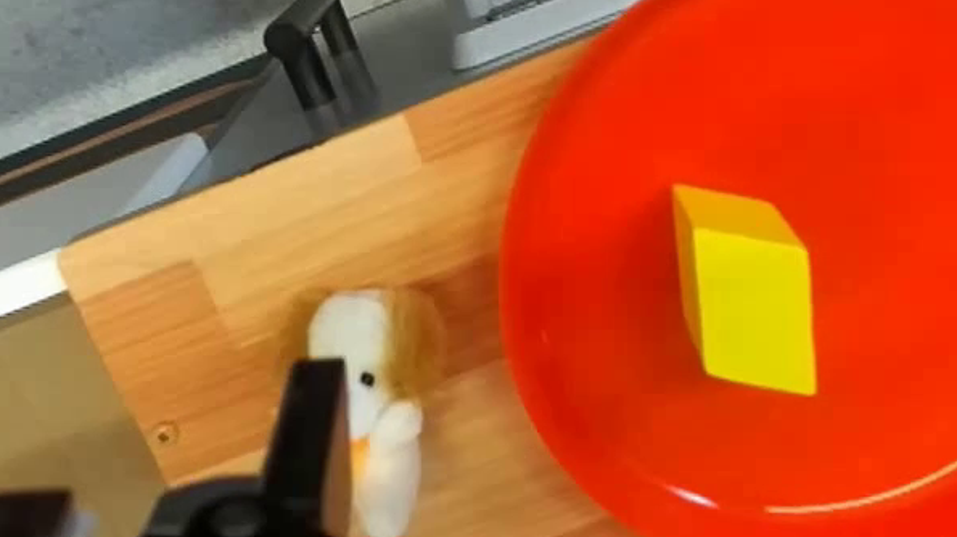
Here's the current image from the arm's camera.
**Let me know the depth of the yellow cube seen at 755,312. Give it in meters. No need to be exact. Leave out the unit.**
0.28

**The yellow cube seen at 755,312: how wide in meters? No need to be exact. Leave out the unit.**
0.03

